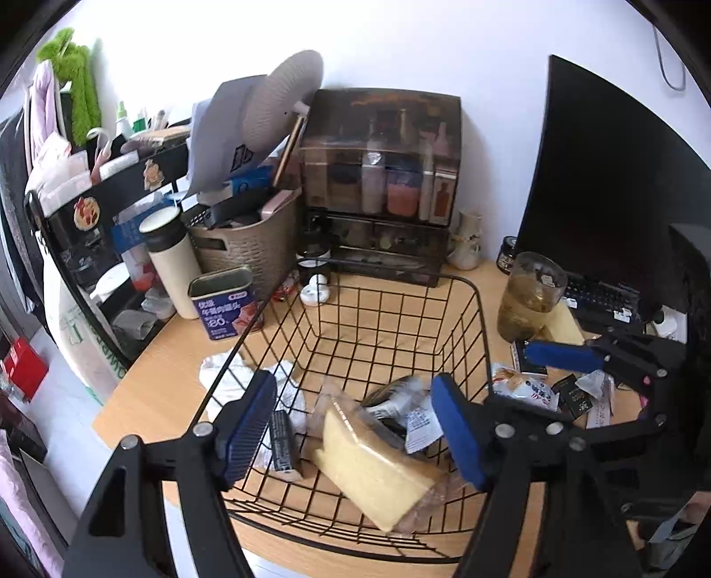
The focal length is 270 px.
1. what depth is the wooden desk seen at (146, 400) at
I need it in millimetres. Leave out the unit.
283
2. So which is further, the spot at (194, 146) or the wrapped yellow sponge seen at (373, 467)?
spot at (194, 146)
3. What's the camera's distance to the spot at (481, 479), in millimetres? Leave out the unit.
57
